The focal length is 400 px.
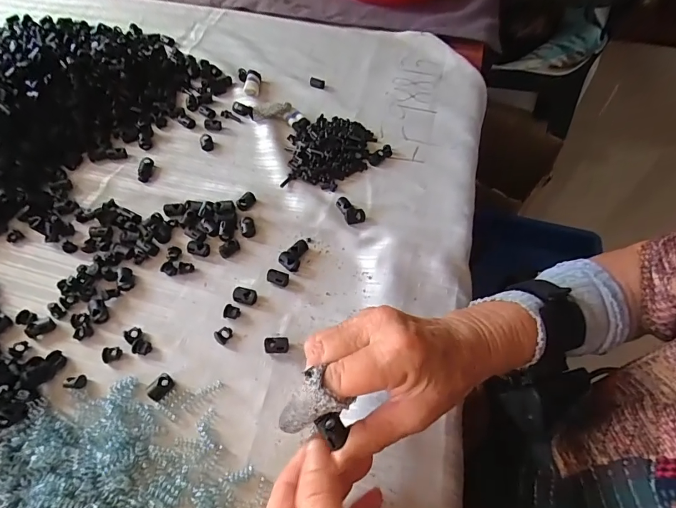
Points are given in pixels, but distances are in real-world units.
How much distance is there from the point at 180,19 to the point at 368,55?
311 mm

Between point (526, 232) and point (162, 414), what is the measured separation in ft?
1.893

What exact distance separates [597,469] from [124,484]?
302mm

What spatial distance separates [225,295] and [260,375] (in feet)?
0.269

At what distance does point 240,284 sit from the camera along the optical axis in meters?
0.371

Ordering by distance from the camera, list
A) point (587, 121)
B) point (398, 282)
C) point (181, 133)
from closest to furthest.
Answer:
point (398, 282)
point (181, 133)
point (587, 121)

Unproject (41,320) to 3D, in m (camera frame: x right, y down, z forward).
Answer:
(-0.249, 0.056, 0.338)

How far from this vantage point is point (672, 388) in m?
0.252

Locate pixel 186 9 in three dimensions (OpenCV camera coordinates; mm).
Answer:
(-239, -385, 636)

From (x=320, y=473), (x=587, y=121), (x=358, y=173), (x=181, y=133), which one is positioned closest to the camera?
(x=320, y=473)

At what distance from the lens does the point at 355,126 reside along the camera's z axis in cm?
48.3

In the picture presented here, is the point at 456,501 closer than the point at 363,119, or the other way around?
the point at 456,501

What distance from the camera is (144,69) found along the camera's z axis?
0.513 meters

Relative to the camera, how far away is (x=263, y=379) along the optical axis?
32.0 cm

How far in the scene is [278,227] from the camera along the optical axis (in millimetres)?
410

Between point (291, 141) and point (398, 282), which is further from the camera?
point (291, 141)

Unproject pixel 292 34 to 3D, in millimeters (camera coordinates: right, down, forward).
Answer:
(-66, -316, 582)

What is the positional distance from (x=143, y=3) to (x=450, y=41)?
497 mm

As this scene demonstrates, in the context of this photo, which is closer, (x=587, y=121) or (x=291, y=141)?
(x=291, y=141)

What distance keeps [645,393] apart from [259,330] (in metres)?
0.285

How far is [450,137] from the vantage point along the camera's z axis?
0.463 m

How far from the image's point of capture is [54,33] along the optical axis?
0.551 meters

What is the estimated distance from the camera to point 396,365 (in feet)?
0.703
